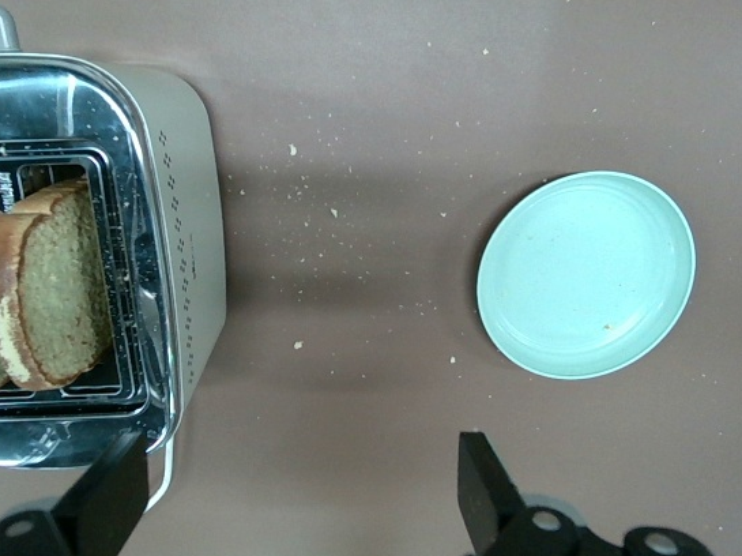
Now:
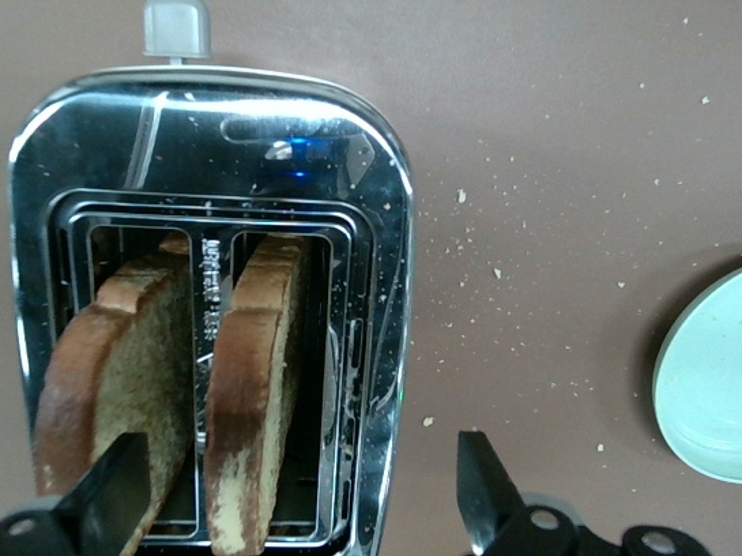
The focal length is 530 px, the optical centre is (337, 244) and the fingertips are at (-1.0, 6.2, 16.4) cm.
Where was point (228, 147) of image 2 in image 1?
[0, 106]
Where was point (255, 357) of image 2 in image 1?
[10, 237]
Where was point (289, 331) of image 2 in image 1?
[83, 240]
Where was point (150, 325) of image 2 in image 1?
out of view
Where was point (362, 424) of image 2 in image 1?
[134, 300]
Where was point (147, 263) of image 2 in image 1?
out of view
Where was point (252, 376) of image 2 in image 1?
[7, 249]
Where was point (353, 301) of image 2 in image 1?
[111, 210]
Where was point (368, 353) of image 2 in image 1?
[124, 246]
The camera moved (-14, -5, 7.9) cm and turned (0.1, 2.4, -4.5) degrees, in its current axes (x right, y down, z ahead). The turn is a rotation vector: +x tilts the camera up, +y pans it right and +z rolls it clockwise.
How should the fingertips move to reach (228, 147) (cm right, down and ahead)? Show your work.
In image 1: (0, 106)
Lens distortion: small
Without the rotation = (0, 106) rotated by (-0.1, -2.4, 4.5) degrees = (-20, 76)
Disparity in x = -20 - 228 = -248 px
Pixels from centre = -20 - 337 = -357 px
Depth = (focal length * move right - pixels from centre * move ahead) / disparity = (530 * (-14) - (-357) * 7.9) / (-248) = (-7420 - (-2820.3)) / (-248) = -4599.7 / (-248) = 18.5 cm
Right of the camera = (x - centre x) * depth / focal length = (228 - 337) * 18.5 / 530 = -3.8 cm
Down from the camera = (y - centre y) * depth / focal length = (147 - 244) * 18.5 / 530 = -3.4 cm
From the fingertips = (right, down, depth) - fingertips = (-3.8, -3.4, 18.5) - (-1.0, 6.2, 16.4) = (-2.8, -9.6, 2.1) cm
Between the fingers? no
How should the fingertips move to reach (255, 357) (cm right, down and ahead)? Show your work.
In image 1: (10, 237)
Lens distortion: small
Without the rotation = (10, 237) rotated by (-0.1, -2.4, 4.5) degrees = (-20, 211)
Disparity in x = -20 - 255 = -275 px
Pixels from centre = -20 - 337 = -357 px
Depth = (focal length * move right - pixels from centre * move ahead) / disparity = (530 * (-14) - (-357) * 7.9) / (-275) = (-7420 - (-2820.3)) / (-275) = -4599.7 / (-275) = 16.7 cm
Right of the camera = (x - centre x) * depth / focal length = (255 - 337) * 16.7 / 530 = -2.6 cm
Down from the camera = (y - centre y) * depth / focal length = (357 - 244) * 16.7 / 530 = 3.6 cm
From the fingertips = (right, down, depth) - fingertips = (-2.6, 3.6, 16.7) - (-1.0, 6.2, 16.4) = (-1.6, -2.6, 0.3) cm
Between the fingers? no
